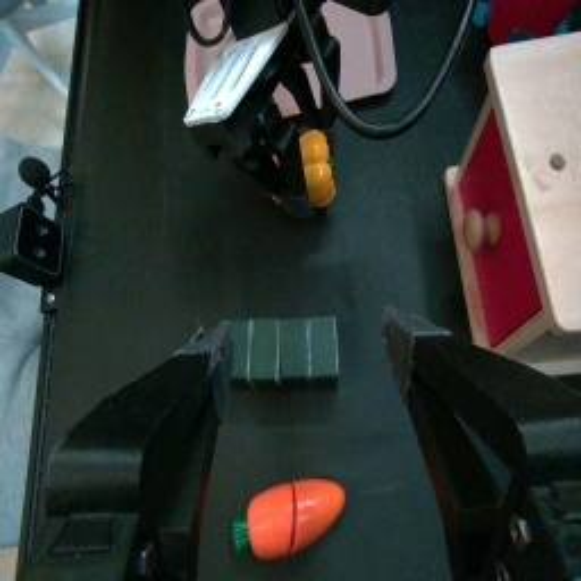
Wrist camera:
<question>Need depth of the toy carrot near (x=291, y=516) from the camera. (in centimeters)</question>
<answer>Somewhere near 24.1 cm.</answer>
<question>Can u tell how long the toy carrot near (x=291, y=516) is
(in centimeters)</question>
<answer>Roughly 7.9 cm.</answer>
